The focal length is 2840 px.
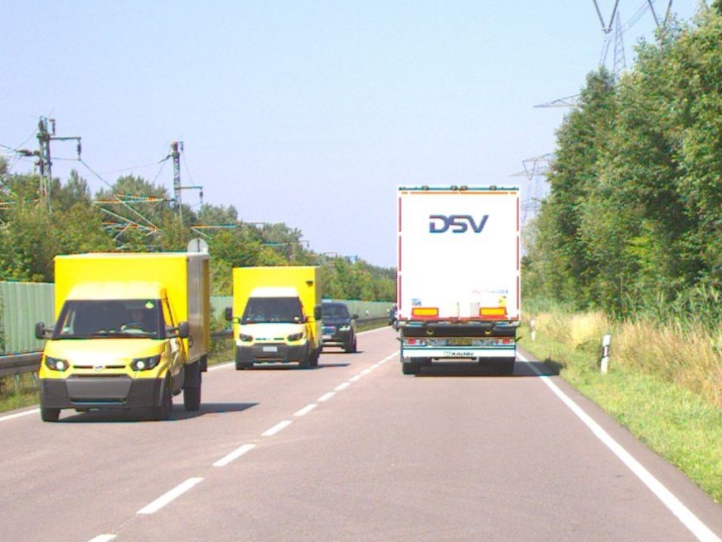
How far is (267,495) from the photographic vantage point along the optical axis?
22.3m

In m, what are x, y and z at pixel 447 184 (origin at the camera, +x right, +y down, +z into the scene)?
(1.76, -1.76, 58.09)

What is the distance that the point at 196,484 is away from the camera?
23457mm

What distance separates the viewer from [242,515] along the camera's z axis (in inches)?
803

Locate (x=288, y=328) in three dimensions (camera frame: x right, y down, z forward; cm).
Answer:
(-174, 136, 6803)

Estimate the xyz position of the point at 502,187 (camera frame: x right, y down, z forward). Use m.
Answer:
(2.90, -1.68, 58.25)

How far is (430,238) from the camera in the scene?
191 ft

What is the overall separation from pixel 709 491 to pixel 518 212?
35410mm

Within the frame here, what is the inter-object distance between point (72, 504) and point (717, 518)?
499 centimetres

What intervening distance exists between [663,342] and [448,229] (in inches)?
199

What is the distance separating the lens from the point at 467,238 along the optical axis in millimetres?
58173

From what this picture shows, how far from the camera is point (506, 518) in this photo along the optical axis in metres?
19.7

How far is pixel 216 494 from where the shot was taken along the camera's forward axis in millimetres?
22394

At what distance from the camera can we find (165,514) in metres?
20.5

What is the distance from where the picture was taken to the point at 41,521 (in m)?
19.5
